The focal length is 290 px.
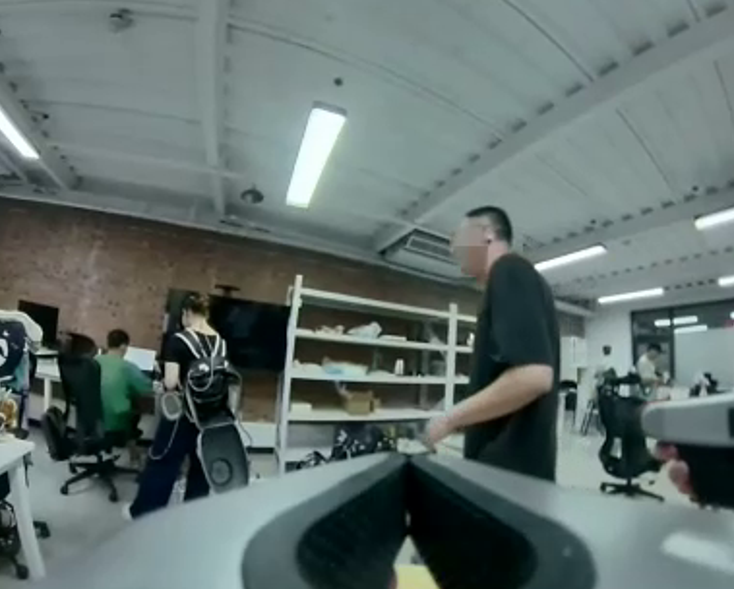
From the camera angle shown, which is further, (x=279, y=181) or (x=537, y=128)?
(x=279, y=181)

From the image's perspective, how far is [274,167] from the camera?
2.674m

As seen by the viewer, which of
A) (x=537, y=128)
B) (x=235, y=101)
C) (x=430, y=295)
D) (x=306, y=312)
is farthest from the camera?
(x=430, y=295)

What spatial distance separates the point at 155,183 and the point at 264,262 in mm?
1605

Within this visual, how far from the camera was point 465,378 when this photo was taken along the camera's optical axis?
3696 mm

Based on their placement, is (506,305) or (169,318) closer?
(506,305)

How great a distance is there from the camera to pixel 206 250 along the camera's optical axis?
3267 mm

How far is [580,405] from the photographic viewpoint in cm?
463.8

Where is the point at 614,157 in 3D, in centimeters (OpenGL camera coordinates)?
(196.3, 114.6, -175.3)

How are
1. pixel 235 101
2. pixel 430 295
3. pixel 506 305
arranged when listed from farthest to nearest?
1. pixel 430 295
2. pixel 235 101
3. pixel 506 305

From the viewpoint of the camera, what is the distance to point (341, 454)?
2471mm

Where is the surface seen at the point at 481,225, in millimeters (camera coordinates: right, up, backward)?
(395, 245, -957)

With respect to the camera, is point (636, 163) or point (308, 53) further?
point (636, 163)

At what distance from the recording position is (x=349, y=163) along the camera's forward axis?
2.526 m

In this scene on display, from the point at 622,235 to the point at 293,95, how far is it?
11.488 feet

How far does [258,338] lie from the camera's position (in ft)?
9.628

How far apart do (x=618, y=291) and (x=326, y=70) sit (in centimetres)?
553.7

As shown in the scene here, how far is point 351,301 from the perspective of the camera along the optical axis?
3194mm

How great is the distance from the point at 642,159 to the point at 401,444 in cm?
378.9

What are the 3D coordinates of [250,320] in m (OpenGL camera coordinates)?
(-1.199, -0.261, -2.933)

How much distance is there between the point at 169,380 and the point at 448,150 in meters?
2.538

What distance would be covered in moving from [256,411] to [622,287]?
6.065 meters

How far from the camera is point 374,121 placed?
198.5 centimetres
